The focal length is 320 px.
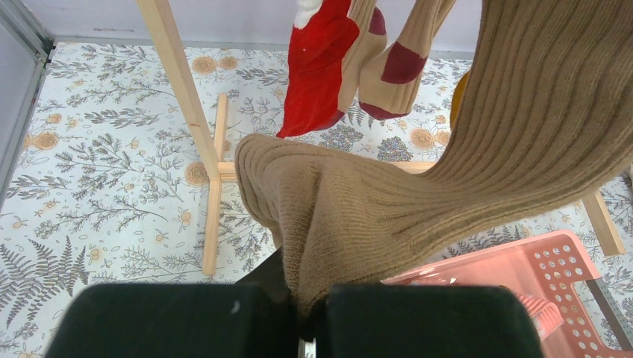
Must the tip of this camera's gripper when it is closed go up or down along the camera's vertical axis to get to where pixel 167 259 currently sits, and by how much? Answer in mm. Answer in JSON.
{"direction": "down", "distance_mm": 80}

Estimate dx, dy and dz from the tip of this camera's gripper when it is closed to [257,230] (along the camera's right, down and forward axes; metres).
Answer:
(-0.082, 0.047, 0.293)

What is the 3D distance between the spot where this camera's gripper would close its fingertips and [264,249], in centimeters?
30.1

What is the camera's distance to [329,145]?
1.669ft

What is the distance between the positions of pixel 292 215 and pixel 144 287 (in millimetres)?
59

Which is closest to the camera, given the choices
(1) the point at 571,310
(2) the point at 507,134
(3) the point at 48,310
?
(2) the point at 507,134

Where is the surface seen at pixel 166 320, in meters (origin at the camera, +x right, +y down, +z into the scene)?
(-0.015, 0.014, 0.031)

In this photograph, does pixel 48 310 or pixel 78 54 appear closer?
pixel 48 310

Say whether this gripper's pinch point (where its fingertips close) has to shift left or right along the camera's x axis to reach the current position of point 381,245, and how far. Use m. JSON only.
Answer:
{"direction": "right", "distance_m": 0.019}

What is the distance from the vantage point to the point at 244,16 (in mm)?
536

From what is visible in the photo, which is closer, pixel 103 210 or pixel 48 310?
pixel 48 310

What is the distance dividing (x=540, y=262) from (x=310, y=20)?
0.463 metres

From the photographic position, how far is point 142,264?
1.333 ft

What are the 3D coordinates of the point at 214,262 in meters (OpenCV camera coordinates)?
(-0.131, 0.102, 0.406)

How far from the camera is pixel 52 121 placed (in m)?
0.469

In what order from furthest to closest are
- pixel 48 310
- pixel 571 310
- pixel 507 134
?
pixel 571 310 → pixel 48 310 → pixel 507 134

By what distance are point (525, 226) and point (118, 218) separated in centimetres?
59.4

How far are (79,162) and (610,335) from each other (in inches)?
28.93

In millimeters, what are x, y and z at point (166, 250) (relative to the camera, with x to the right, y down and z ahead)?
(-198, 89, 417)

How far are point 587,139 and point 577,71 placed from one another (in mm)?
22

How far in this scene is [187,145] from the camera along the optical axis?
0.479 metres

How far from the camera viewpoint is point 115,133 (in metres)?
0.472

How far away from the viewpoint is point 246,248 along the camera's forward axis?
430 mm

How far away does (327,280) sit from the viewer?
0.252 ft

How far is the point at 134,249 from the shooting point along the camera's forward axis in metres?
0.413

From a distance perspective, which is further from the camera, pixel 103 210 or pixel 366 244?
pixel 103 210

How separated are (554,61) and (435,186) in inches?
2.15
